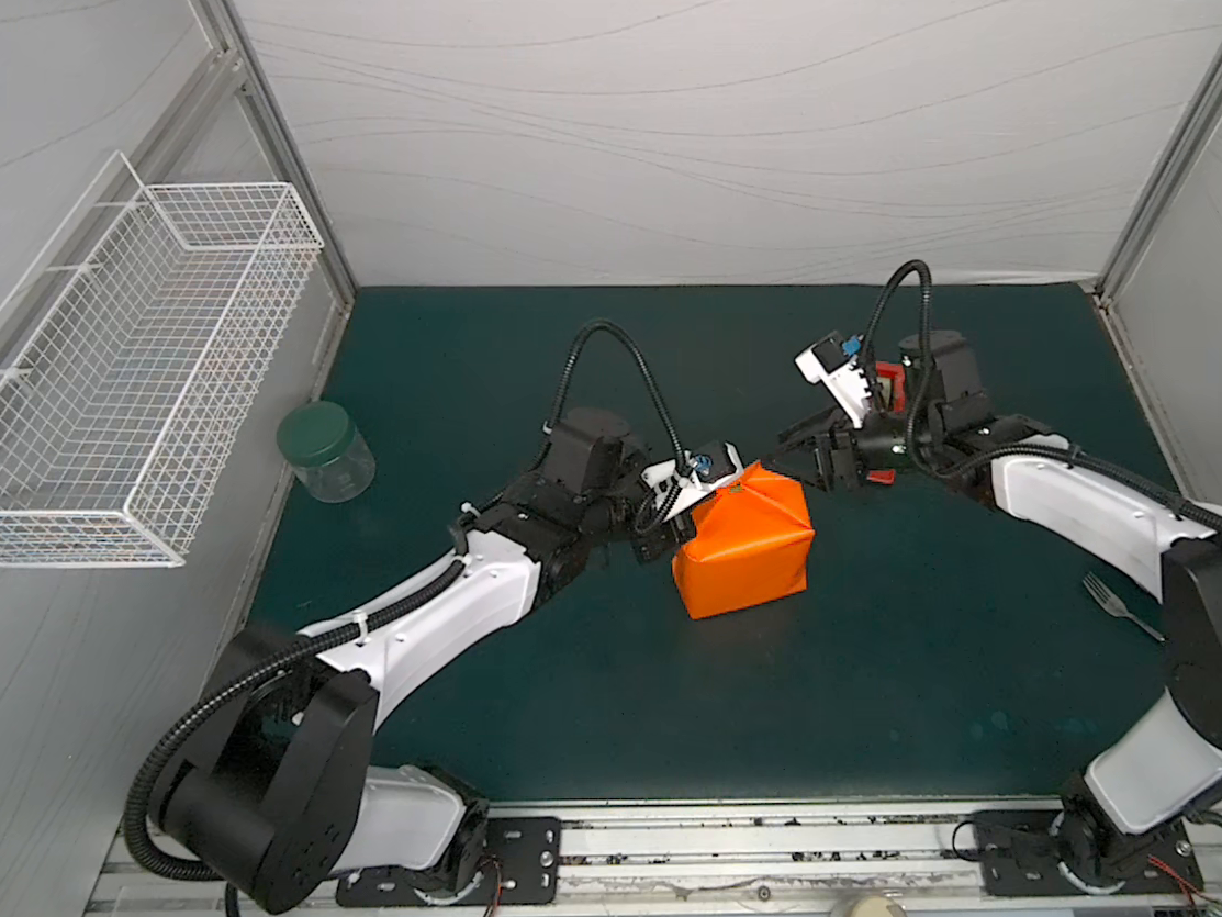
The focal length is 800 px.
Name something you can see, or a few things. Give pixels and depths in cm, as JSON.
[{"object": "white wire basket", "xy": [98, 412], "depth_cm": 70.0}, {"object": "green lidded glass jar", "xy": [335, 461], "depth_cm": 94.0}, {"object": "aluminium base rail", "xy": [817, 859], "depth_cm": 76.4}]
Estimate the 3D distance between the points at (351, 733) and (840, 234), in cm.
96.1
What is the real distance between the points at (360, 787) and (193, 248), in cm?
61.5
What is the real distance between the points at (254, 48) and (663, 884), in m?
1.022
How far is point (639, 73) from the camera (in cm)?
99.4
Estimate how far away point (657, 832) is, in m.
0.774
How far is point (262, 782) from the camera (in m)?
0.440
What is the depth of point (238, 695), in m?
0.425
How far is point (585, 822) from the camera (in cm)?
78.6
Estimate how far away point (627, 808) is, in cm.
79.8
